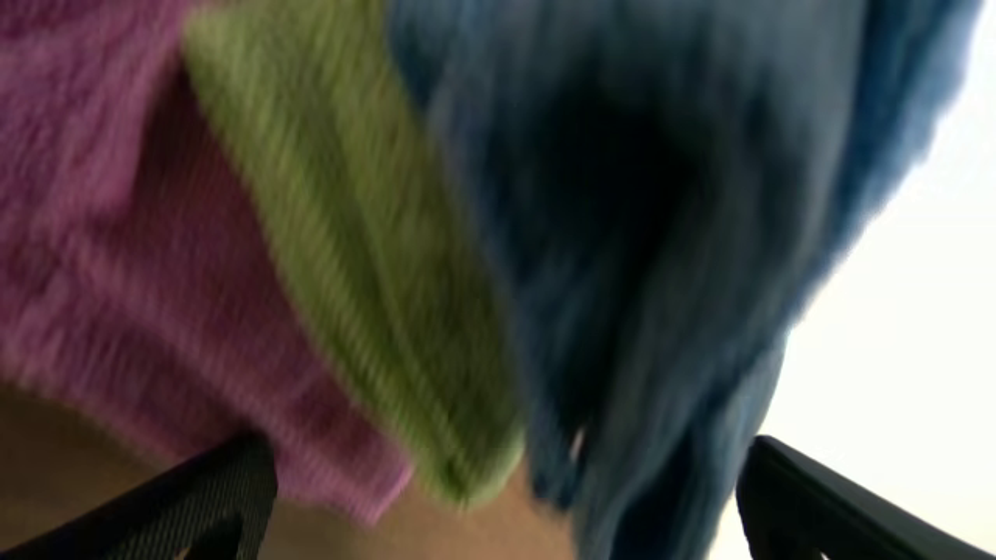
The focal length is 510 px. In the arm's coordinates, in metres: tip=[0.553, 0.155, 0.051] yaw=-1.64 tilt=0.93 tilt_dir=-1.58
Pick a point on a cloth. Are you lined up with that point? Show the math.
Cloth: pixel (299, 87)
Going straight down, the gripper lands at: (487, 454)
Offset right in the image ≈ -0.017 m
Offset up in the image ≈ 0.065 m
Image right, in the arm's axes = (cos(yaw), sin(yaw)) = (cos(-1.64), sin(-1.64)) = (-0.069, -0.998)
Image up, in the arm's axes = (-sin(yaw), cos(yaw)) = (0.998, -0.069)
Move = offset right × image right + offset up × image up = -0.017 × (-0.069, -0.998) + 0.065 × (0.998, -0.069) = (0.066, 0.012) m
New position = tip + move = (0.553, 0.155) + (0.066, 0.012) = (0.619, 0.167) m
Distance to move = √(0.066² + 0.012²) = 0.067 m
Lined up (within 0.02 m)? 0.067 ≥ 0.02, so no
